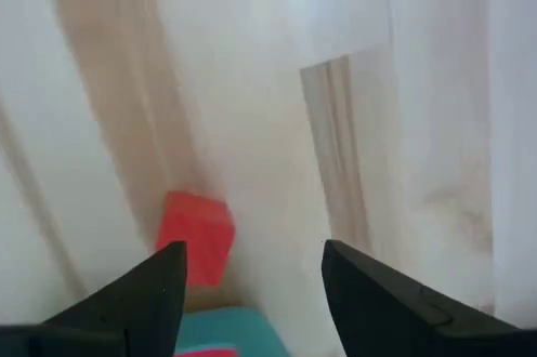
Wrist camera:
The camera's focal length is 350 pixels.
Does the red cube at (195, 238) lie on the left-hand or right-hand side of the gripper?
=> Left
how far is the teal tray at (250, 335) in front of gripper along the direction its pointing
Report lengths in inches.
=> 1.4in
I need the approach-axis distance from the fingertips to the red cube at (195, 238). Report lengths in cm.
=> 4.4cm
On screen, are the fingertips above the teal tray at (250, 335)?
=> Yes
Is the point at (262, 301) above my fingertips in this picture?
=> No
